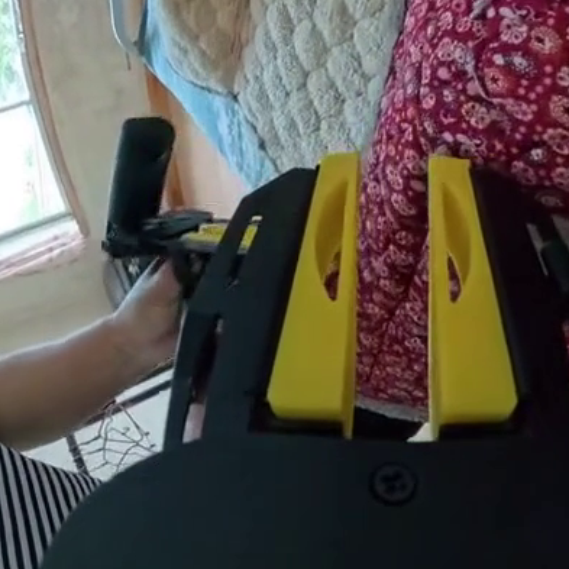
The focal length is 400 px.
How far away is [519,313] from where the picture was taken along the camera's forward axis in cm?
6.9

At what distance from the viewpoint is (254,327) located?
0.079m

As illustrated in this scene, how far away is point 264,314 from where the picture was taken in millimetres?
80

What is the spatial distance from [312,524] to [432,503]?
0.016 m

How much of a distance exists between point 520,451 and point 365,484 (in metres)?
0.022

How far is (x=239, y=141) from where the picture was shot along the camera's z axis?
17.56 inches

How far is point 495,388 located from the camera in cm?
6.3

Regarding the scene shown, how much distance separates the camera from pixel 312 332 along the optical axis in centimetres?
7.6

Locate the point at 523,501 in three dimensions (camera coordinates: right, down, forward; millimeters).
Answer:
(29, 32, 46)

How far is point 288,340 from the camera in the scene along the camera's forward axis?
0.250 feet

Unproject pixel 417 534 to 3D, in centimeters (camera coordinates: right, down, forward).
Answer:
(1.4, 3.3, 4.7)

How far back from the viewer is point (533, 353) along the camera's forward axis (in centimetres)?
6.4

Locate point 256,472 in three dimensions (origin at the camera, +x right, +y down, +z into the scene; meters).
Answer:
(-0.005, 0.027, 0.057)

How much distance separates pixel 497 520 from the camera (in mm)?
46
